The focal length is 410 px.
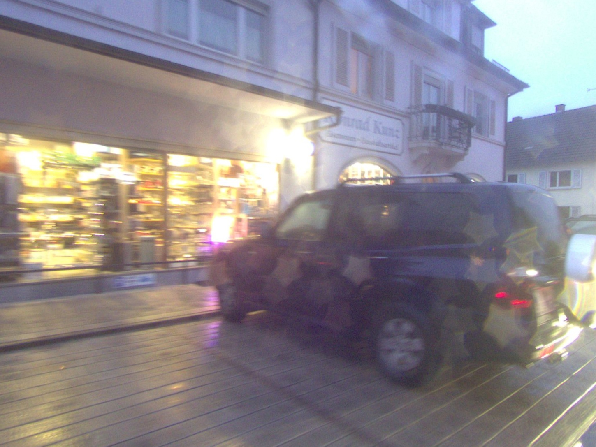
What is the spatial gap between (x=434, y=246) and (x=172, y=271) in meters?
5.58

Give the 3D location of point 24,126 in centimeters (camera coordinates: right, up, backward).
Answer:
(-415, 141, -625)

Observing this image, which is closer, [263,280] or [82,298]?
[263,280]

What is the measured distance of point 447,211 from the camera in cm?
383

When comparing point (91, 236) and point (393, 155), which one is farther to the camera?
point (393, 155)

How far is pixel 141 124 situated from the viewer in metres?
7.40

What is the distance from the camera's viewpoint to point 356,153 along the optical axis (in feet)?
37.3

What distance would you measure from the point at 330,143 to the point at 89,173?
18.8 feet

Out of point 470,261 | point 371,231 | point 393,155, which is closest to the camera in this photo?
point 470,261

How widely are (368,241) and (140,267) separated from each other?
5315mm

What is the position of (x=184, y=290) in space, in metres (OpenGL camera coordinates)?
(-1.99, -1.13, -7.19)

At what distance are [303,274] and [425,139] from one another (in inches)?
374

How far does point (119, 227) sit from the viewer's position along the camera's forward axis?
302 inches

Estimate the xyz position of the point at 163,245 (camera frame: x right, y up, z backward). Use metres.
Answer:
(-2.59, -0.40, -7.88)

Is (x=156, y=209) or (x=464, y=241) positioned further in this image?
(x=156, y=209)

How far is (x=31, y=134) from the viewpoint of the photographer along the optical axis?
6335 millimetres

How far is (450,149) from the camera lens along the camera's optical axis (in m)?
13.8

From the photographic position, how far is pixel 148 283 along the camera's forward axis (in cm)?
744

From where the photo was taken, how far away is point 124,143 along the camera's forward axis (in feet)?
23.7

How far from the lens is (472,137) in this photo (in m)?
16.0

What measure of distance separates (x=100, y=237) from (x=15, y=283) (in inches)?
65.9

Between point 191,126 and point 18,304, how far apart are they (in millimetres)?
4115

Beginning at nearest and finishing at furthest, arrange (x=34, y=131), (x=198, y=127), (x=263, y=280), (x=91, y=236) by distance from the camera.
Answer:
(x=263, y=280), (x=34, y=131), (x=91, y=236), (x=198, y=127)
